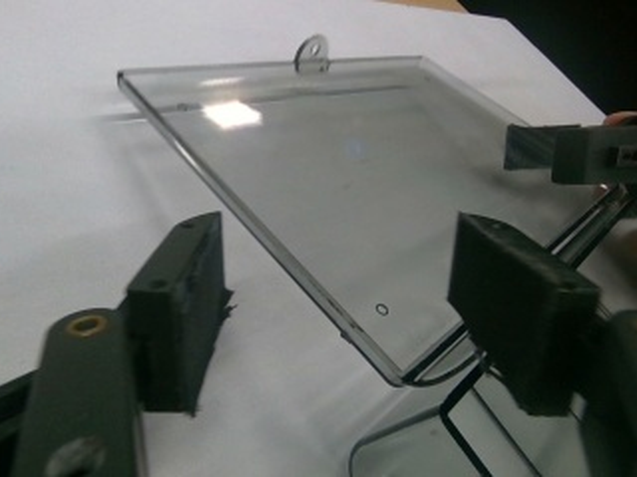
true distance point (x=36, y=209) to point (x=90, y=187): 1.6 centimetres.
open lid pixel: (x=341, y=187)
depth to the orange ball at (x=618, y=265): Not found.
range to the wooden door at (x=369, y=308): No wooden door in view.
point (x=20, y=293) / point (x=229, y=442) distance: 6.2 centimetres.
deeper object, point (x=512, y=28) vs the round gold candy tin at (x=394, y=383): Not in the image.
